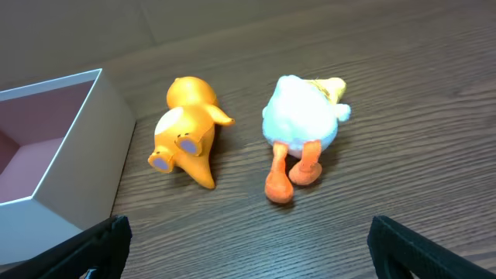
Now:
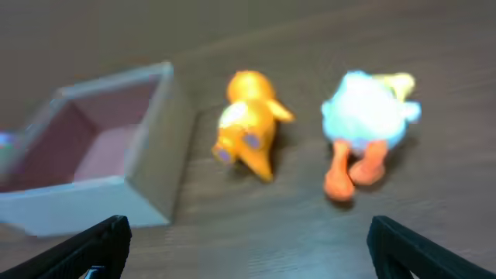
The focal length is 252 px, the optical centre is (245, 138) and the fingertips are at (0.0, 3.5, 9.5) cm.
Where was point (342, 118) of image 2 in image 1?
[279, 121]
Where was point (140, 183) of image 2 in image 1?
[56, 202]
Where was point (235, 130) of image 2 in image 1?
[171, 137]
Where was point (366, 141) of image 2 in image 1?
[303, 142]
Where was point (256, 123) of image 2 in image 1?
[194, 129]
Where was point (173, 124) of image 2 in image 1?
[106, 133]
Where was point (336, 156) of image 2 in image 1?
[275, 159]
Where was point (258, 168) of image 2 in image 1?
[198, 175]
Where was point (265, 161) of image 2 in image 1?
[205, 167]
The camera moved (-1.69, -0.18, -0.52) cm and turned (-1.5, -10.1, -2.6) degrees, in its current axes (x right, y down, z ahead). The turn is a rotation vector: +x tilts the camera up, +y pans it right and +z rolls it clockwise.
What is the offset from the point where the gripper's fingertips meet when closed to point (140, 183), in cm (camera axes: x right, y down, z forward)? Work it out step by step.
Match in image 1: (56, 202)
Lens distortion: small, but there's too little parallax to triangulate reliably
Depth ≈ 23.7 cm
Right of the camera = (x - centre x) × depth / focal length = (140 - 245) × 23.7 / 252 = -9.9 cm
Down from the camera = (y - centre y) × depth / focal length = (183 - 138) × 23.7 / 252 = 4.2 cm
From the fingertips = (right, down, depth) - fingertips = (-9.9, 4.2, 23.7) - (0.0, 3.5, 9.5) = (-9.9, 0.7, 14.2) cm
Between the fingers? no
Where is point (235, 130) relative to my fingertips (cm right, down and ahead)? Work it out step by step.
Match in image 1: (171, 137)
Lens distortion: small
Corrected for the turn = (171, 137) rotated by (1.5, 10.1, 2.6) degrees = (218, 128)
Parallax in x = 218 - 235 = -17 px
Pixels from centre = 218 - 245 = -27 px
Depth = (focal length × move right - pixels from centre × move ahead) / parallax = (252 × (-1.69) - (-27) × (-0.52)) / (-17) = (-425.88 - 14.04) / (-17) = -439.92 / (-17) = 25.9 cm
Right of the camera = (x - centre x) × depth / focal length = (235 - 245) × 25.9 / 252 = -1.0 cm
Down from the camera = (y - centre y) × depth / focal length = (130 - 138) × 25.9 / 252 = -0.8 cm
From the fingertips = (right, down, depth) - fingertips = (-1.0, -0.8, 25.9) - (0.0, 3.5, 9.5) = (-1.0, -4.3, 16.4) cm
Between the fingers? no
